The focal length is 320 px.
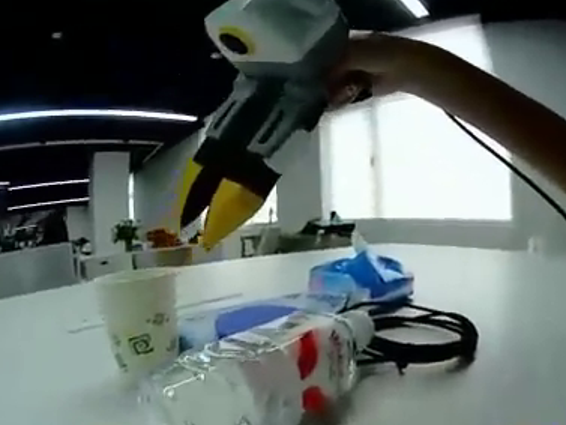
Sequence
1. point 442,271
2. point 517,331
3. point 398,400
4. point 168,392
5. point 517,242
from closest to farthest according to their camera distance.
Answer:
1. point 168,392
2. point 398,400
3. point 517,331
4. point 442,271
5. point 517,242

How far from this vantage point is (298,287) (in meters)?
0.579

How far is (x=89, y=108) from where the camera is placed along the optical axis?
364.0cm

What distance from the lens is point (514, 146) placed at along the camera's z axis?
225mm

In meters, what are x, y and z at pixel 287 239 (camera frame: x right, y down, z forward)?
(0.039, 0.239, 2.815)

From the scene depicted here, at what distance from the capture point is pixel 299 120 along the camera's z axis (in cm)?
20.8

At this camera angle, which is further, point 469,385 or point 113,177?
point 113,177

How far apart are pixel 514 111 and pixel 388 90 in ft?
0.365

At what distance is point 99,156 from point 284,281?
5788mm

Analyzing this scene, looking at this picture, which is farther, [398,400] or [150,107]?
[150,107]

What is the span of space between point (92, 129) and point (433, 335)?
220.77 inches

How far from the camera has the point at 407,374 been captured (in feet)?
0.666

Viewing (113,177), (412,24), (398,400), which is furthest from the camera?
(113,177)

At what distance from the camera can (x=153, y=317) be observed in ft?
0.676

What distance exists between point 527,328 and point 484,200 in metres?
2.135

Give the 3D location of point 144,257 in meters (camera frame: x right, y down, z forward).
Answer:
(-1.506, 0.421, 3.212)

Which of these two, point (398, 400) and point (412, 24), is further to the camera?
point (412, 24)

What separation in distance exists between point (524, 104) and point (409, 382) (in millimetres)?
254

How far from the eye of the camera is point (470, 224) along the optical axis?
206.9cm

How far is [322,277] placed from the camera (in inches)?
16.64

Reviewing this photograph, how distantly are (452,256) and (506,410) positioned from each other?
3.352 feet

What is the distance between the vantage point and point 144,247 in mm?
3418

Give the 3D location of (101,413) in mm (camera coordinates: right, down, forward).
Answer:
(-132, 127, 160)
